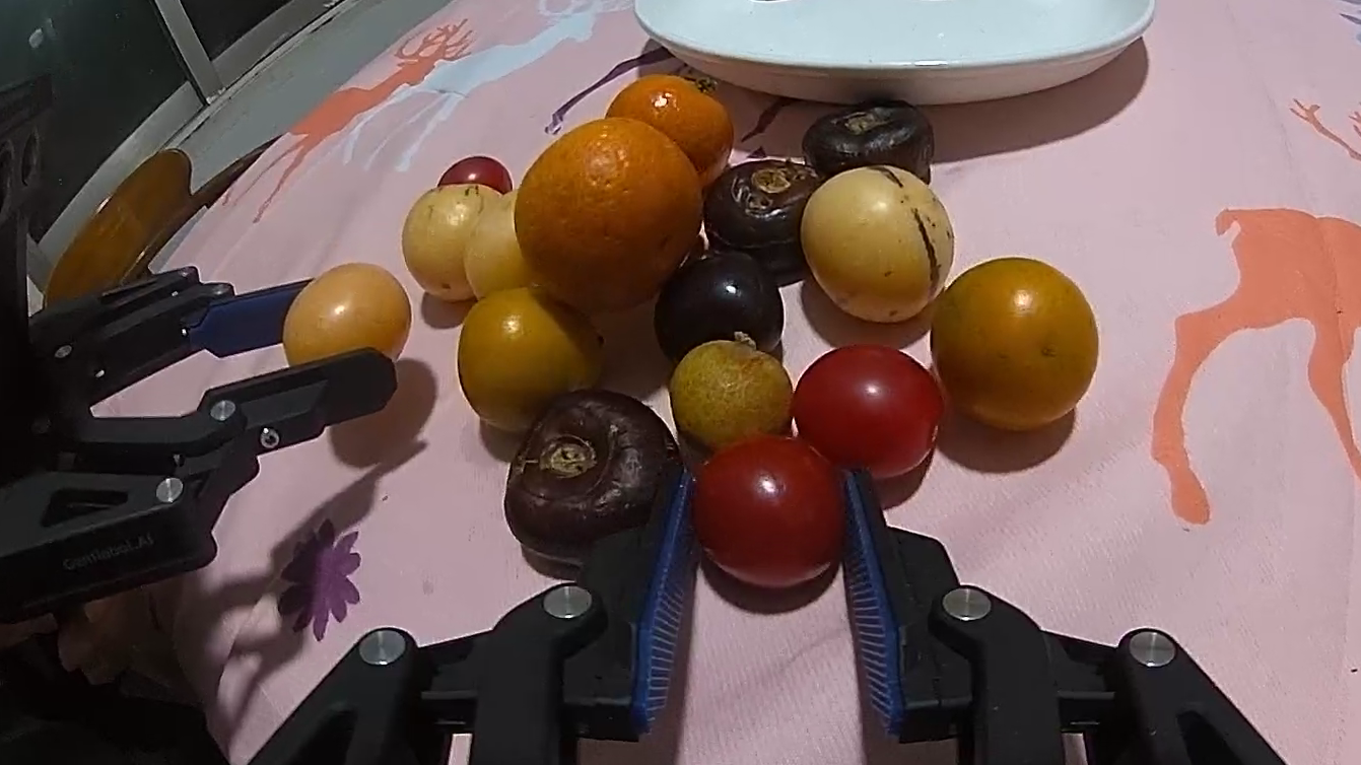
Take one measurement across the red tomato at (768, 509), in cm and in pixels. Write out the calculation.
Actual size: about 2.9 cm
Endpoints: (768, 436), (768, 588)
Size in pixels = 588 - 436 = 152 px
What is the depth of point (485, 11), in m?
0.44
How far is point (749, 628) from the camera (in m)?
0.12
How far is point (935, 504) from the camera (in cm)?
12.7
